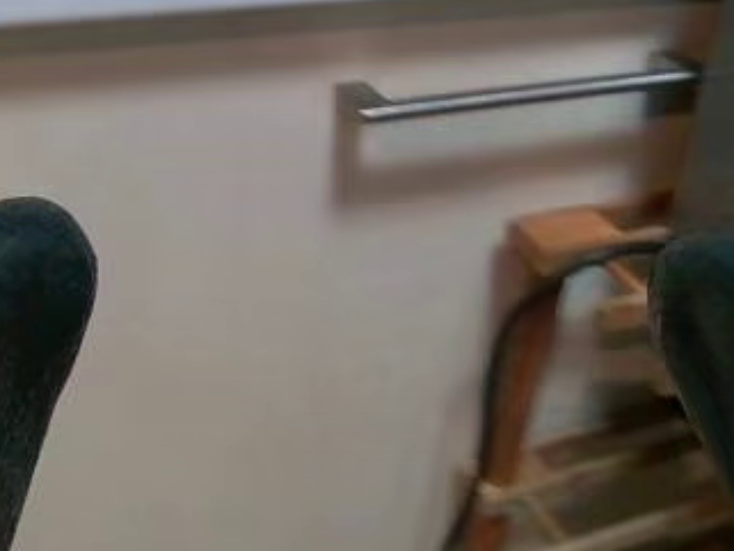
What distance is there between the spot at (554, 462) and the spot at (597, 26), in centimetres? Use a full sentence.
The straight-line distance between the spot at (554, 462) and the spot at (597, 26) is 27.9 cm.

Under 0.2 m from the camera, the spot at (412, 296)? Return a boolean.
False

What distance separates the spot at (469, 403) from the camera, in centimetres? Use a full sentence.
From the viewpoint of this photo, the spot at (469, 403) is 56.6 cm away.

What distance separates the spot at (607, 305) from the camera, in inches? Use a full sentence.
Seen from the camera, the spot at (607, 305) lies at a depth of 21.7 in.

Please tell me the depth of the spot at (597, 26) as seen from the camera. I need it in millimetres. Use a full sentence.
From where the picture was taken, the spot at (597, 26) is about 464 mm away.

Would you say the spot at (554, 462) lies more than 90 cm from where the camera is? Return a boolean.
False

